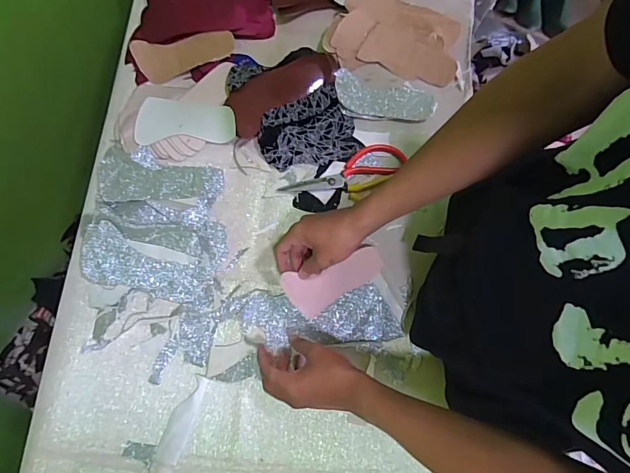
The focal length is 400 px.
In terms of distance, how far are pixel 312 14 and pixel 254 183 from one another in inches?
13.01

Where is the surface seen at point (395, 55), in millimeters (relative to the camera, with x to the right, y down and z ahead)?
(141, -315, 696)

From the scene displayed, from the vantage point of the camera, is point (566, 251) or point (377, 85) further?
point (377, 85)

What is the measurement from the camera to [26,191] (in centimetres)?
124.9

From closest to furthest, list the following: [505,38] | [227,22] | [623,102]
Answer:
[623,102], [227,22], [505,38]

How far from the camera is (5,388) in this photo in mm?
1230

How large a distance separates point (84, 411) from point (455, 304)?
0.52 meters

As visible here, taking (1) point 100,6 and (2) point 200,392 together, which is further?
(1) point 100,6

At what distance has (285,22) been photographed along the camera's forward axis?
27.76 inches

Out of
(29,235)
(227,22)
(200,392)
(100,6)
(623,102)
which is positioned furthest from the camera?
(29,235)

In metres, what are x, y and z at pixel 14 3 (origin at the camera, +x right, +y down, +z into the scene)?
(-0.781, -0.606, 1.037)

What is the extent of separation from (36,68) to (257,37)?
0.85 meters

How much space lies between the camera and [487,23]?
1552 mm

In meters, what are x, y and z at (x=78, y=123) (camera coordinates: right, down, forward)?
(-0.771, -0.369, 1.298)

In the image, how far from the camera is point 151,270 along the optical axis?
0.59 m

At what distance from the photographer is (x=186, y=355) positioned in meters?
0.58

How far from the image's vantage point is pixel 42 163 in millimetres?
1264

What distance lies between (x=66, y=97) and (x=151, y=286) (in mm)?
976

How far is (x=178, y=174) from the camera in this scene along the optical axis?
63.7cm

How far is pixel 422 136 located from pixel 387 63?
0.477 feet

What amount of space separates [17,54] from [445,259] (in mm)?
1301

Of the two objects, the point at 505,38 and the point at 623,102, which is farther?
the point at 505,38

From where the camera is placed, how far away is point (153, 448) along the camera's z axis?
560 millimetres
